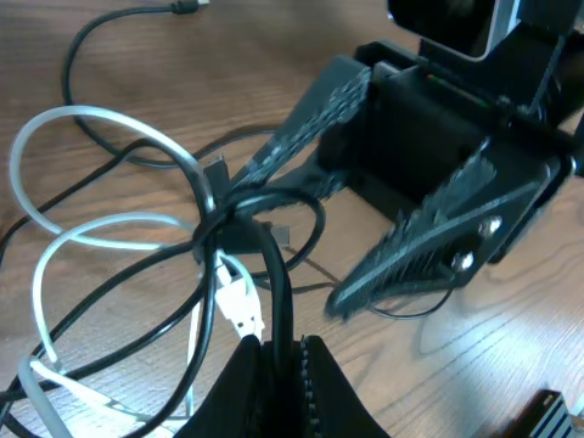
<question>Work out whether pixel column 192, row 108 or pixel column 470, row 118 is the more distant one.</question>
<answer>It's pixel column 192, row 108.</answer>
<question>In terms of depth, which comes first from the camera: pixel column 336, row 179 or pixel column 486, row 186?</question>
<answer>That's pixel column 486, row 186.</answer>
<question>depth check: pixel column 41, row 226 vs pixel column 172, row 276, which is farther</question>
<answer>Pixel column 172, row 276 lies farther out.</answer>
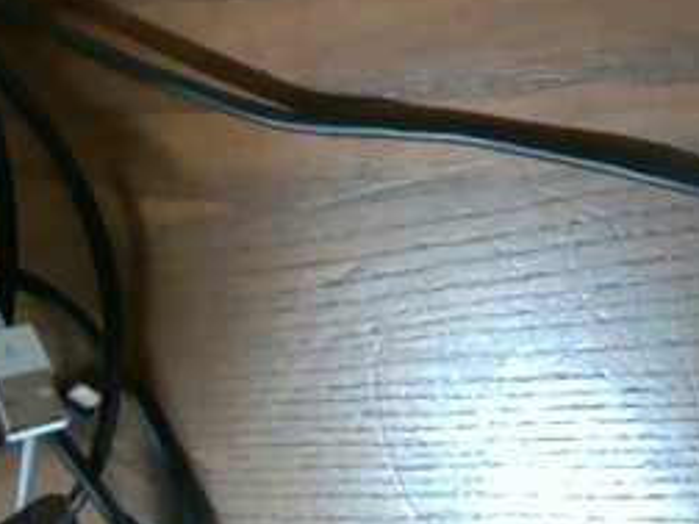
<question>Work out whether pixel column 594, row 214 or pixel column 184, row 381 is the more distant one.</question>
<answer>It's pixel column 184, row 381.</answer>
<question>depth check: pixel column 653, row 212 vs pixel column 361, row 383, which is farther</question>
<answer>Pixel column 361, row 383 lies farther out.</answer>
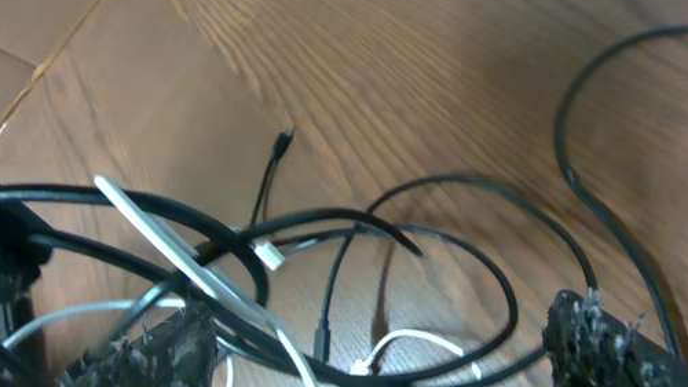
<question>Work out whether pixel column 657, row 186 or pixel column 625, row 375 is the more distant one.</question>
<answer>It's pixel column 657, row 186.</answer>
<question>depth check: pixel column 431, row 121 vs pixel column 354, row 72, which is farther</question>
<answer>Pixel column 354, row 72 lies farther out.</answer>
